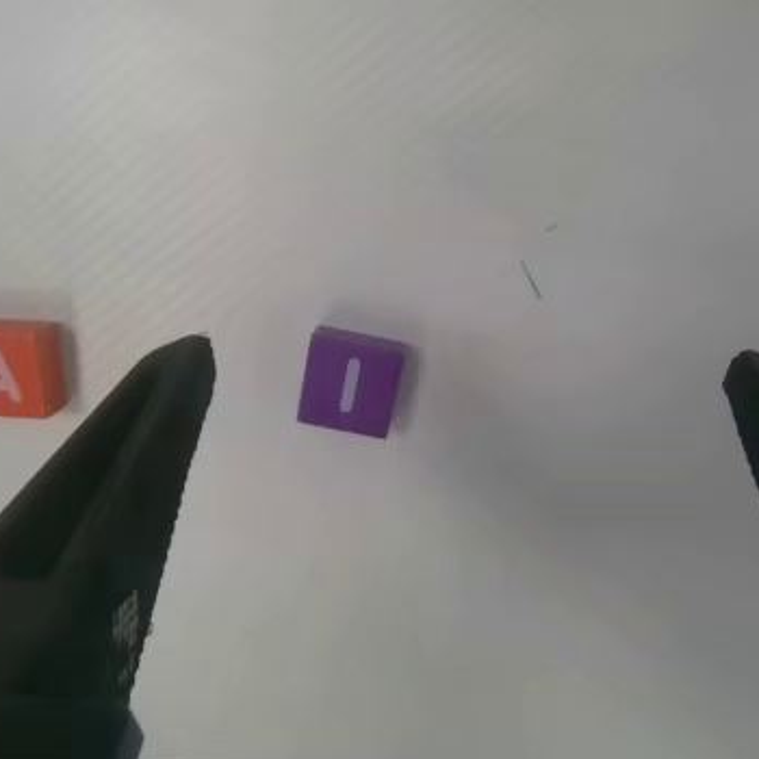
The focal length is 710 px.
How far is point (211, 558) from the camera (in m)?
0.251
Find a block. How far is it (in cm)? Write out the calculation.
Position in the image: (1, 350)
Edge pixels: (4, 319), (4, 415)
Span in pixels = 415 - 319 = 96 px
Real span ≈ 3.0 cm
Depth = focal length * real span / span in pixels = 710 * 3.0 / 96 = 22.2 cm
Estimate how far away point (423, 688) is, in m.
0.267
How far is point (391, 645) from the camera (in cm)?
26.2
